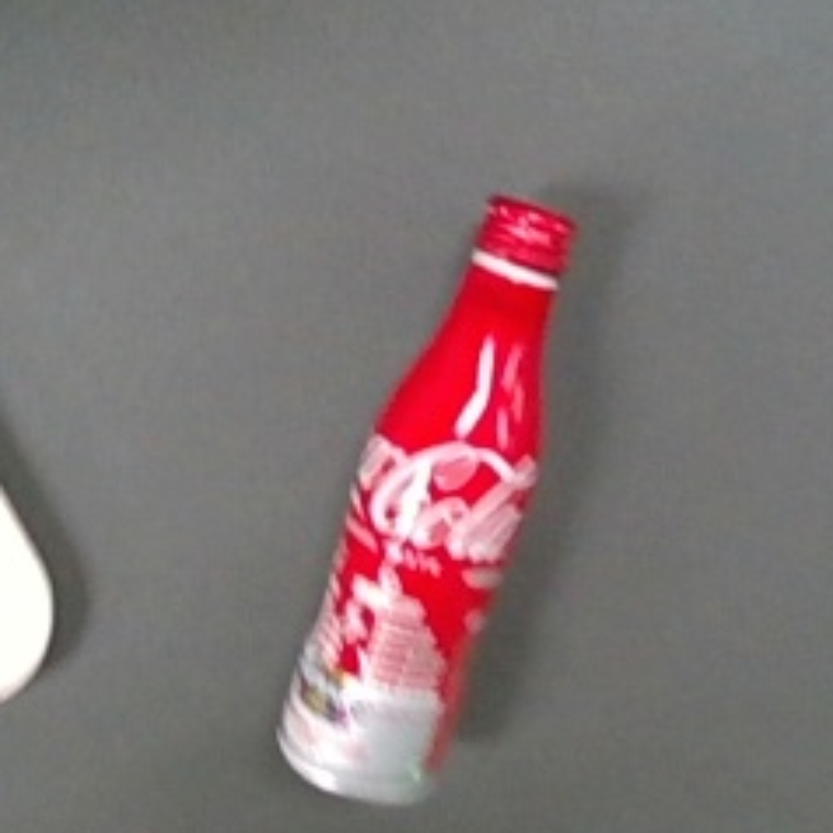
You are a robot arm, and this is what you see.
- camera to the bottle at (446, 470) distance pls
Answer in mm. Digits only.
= 391
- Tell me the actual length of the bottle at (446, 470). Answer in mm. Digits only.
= 189
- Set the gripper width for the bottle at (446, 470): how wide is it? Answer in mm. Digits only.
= 49
